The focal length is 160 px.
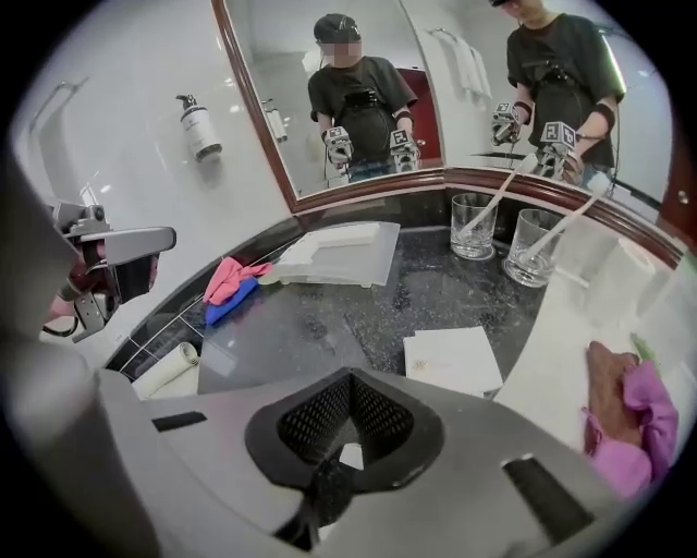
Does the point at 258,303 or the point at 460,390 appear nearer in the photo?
the point at 460,390

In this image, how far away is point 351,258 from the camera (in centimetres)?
28.6

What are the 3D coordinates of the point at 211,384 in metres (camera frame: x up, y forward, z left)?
(-0.171, 0.199, 0.233)

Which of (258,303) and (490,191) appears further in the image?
(258,303)

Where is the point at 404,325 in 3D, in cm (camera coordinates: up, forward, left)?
(-5.5, 20.1, -6.9)

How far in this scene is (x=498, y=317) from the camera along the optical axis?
0.162m

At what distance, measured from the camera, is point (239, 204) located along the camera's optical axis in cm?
34.8

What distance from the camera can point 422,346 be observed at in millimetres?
149

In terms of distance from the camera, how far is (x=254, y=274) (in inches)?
15.72

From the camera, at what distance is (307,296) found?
0.300 metres

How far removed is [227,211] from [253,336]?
320 mm

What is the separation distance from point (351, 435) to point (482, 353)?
0.484 ft

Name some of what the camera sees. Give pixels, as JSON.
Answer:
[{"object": "wall-mounted soap bottle", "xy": [199, 126]}]

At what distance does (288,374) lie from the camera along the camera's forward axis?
0.626 feet

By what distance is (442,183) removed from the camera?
0.279m

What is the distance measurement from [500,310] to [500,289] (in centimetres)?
4.0

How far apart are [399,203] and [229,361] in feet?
1.524

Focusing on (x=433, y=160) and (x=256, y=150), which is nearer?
(x=433, y=160)
